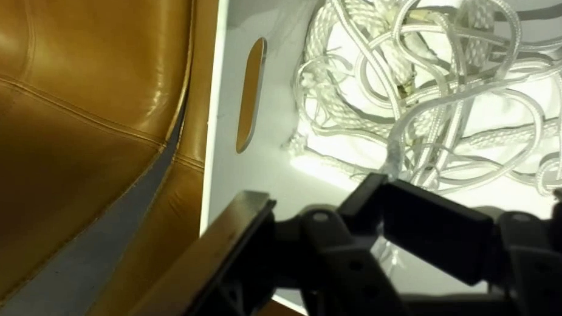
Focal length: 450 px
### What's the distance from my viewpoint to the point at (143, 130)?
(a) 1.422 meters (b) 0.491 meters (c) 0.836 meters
b

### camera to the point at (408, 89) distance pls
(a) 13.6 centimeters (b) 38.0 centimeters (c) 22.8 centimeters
b

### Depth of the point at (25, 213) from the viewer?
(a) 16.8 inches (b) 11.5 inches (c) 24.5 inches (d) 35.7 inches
a

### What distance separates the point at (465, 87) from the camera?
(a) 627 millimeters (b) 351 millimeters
b

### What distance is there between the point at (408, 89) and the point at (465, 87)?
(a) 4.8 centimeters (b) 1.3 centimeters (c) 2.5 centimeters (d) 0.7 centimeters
a

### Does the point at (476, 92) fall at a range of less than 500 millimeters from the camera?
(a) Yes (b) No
a

